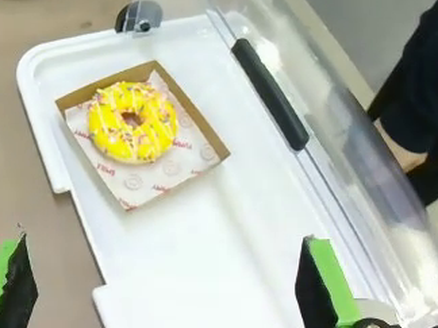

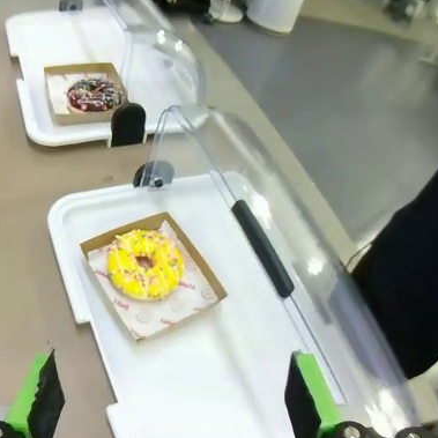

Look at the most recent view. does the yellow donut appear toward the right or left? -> Left.
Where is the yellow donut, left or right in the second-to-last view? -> Left.
